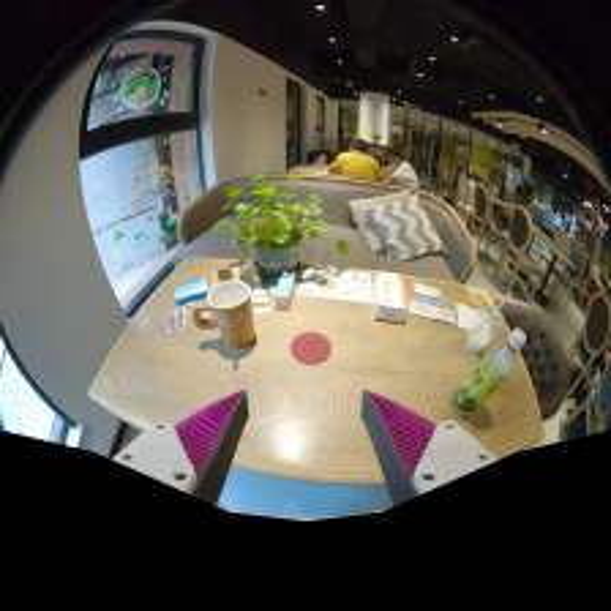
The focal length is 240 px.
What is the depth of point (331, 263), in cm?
124.1
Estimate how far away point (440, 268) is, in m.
1.204
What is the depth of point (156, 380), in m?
0.429
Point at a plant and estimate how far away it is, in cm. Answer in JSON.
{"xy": [276, 219], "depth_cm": 59.0}
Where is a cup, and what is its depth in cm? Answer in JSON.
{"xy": [227, 309], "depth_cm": 42.1}
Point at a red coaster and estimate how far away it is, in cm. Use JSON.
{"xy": [309, 347], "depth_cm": 52.3}
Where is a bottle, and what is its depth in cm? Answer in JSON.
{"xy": [497, 366], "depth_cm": 29.3}
